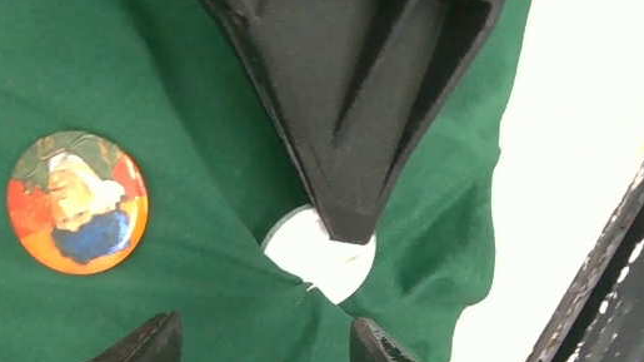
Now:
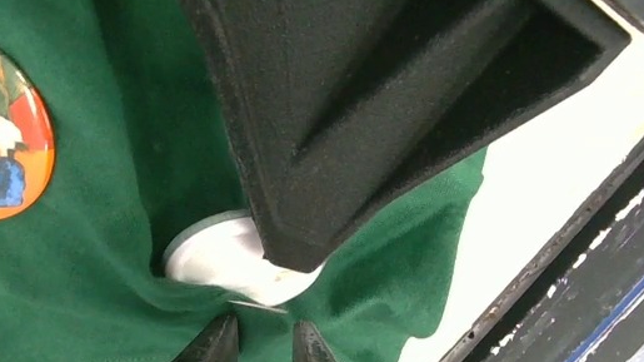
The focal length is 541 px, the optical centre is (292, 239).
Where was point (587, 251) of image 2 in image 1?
[628, 264]
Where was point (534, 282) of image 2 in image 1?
[586, 303]
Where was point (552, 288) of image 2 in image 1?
[603, 304]
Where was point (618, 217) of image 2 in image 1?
out of view
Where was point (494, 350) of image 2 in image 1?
out of view
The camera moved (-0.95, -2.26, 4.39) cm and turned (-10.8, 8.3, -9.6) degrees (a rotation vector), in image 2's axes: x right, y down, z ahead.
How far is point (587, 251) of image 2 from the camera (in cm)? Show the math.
In image 1: (628, 264)
Lens distortion: small
Without the rotation = (628, 264) rotated by (10.8, -8.3, 9.6) degrees = (528, 209)
Parallax in x = 528 − 587 = -59 px
Pixels from centre = 528 − 292 = 236 px
Depth = (focal length × move right − pixels from centre × move ahead) / parallax = (541 × (-0.95) − 236 × 4.39) / (-59) = (-513.95 − 1036.04) / (-59) = -1549.99 / (-59) = 26.3 cm
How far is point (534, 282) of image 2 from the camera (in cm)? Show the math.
In image 1: (586, 303)
Lens distortion: small
Without the rotation = (586, 303) rotated by (10.8, -8.3, 9.6) degrees = (484, 239)
Parallax in x = 484 − 534 = -50 px
Pixels from centre = 484 − 292 = 192 px
Depth = (focal length × move right − pixels from centre × move ahead) / parallax = (541 × (-0.95) − 192 × 4.39) / (-50) = (-513.95 − 842.88) / (-50) = -1356.83 / (-50) = 27.1 cm
